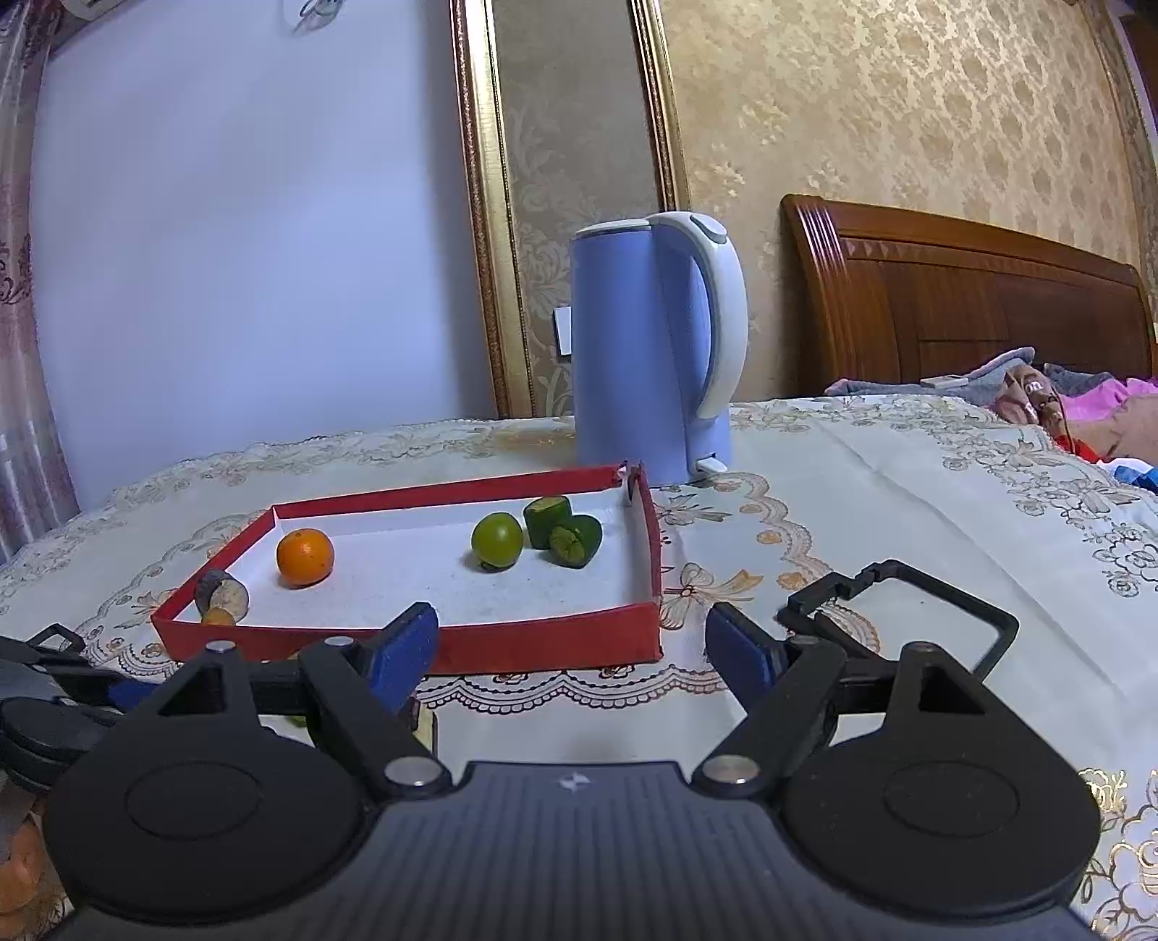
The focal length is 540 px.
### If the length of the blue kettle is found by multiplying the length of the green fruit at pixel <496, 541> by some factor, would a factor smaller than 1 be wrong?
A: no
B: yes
B: yes

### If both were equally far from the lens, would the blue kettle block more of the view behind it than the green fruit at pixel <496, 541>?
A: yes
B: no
A: yes

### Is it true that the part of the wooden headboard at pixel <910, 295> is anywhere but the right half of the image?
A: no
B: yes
A: no

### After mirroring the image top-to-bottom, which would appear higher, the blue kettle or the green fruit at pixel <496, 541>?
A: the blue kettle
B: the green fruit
B: the green fruit

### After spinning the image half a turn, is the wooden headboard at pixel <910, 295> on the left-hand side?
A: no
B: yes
B: yes

